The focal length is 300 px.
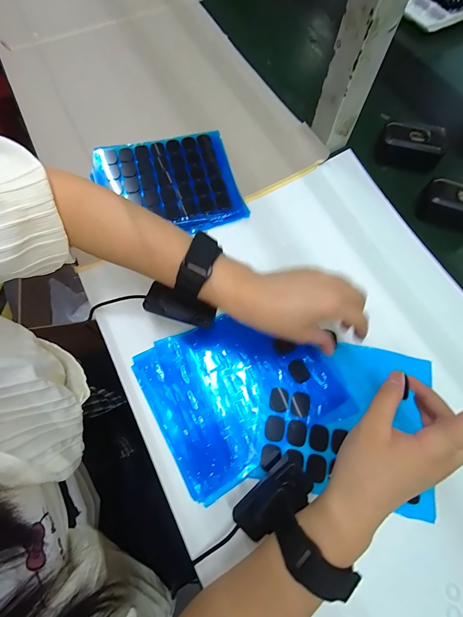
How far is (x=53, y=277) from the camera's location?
1.021m

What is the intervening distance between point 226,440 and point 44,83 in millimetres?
752

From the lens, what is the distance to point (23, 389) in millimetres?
227

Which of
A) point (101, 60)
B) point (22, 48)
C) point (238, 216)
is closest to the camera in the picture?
point (238, 216)

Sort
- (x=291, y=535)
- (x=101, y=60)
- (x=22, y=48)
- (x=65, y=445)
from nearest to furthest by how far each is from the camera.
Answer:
1. (x=291, y=535)
2. (x=65, y=445)
3. (x=22, y=48)
4. (x=101, y=60)

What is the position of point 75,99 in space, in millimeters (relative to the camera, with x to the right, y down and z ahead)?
(-337, -453, 654)

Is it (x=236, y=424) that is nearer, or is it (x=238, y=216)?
(x=236, y=424)

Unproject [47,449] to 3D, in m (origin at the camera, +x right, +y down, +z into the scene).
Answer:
(-0.153, 0.117, 0.251)

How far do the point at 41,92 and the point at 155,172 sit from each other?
1.390ft

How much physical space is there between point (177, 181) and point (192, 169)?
0.029 m

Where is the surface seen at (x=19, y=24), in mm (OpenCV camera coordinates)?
(-491, -656, 699)

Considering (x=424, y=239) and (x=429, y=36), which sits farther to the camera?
(x=429, y=36)

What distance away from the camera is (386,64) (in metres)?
0.600

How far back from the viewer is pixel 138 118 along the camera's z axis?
72.5 cm

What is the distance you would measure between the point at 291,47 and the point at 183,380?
106.7 centimetres

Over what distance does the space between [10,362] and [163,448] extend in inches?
7.14

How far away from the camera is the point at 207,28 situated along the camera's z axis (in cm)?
59.3

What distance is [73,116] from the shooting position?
2.231 feet

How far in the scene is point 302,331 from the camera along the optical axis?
0.256 meters

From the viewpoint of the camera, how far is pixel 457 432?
18.7cm

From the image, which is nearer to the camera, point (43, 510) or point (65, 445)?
point (43, 510)

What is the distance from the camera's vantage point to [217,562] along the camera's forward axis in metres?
0.265

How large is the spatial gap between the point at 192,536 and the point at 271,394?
0.487 feet
